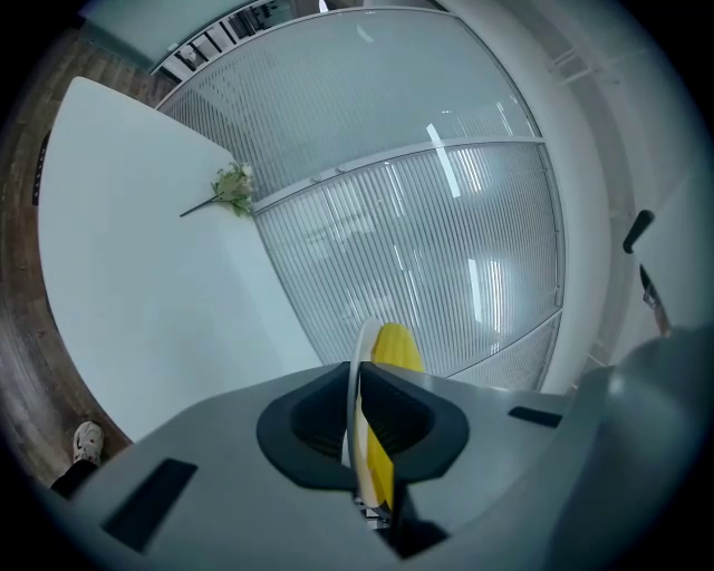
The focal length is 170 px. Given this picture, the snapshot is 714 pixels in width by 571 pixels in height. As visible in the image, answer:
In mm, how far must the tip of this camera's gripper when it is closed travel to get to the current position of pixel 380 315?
630

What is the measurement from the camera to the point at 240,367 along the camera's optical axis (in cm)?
31.9

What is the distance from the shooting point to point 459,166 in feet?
1.871

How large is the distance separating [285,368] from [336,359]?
1.115 ft

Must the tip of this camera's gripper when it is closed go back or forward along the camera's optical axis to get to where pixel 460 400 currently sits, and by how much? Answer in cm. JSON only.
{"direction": "back", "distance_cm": 5.4}

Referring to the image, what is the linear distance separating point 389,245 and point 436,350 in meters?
0.585

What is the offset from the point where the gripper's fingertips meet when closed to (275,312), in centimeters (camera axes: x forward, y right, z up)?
(44.2, -29.6, -4.8)

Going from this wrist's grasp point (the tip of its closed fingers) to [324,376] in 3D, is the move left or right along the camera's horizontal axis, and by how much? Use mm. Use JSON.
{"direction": "left", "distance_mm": 26}

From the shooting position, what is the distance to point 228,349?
306 mm

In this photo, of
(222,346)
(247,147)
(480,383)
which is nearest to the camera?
(222,346)

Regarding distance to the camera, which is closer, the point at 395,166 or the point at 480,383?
the point at 395,166

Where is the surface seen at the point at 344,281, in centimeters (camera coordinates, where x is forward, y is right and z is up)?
(68.7, -5.3, 0.9)

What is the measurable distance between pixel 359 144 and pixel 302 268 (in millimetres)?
544

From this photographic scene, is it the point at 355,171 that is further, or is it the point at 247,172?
the point at 355,171

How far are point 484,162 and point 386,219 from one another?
1.851 ft

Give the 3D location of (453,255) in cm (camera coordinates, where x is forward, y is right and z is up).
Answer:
(66.8, 41.8, 12.2)

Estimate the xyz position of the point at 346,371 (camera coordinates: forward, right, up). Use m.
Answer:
(0.098, -0.007, -0.055)

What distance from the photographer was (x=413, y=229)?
0.639 m

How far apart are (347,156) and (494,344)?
3.998 ft

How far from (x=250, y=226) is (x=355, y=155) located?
1.569ft

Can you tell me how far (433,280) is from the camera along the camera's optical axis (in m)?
0.693

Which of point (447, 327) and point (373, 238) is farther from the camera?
point (447, 327)

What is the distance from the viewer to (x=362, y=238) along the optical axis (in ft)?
2.116

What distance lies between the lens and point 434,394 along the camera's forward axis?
64 mm

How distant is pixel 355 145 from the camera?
21.28 inches

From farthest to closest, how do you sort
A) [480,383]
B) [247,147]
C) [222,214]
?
[480,383] → [247,147] → [222,214]

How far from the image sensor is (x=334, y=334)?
746 millimetres
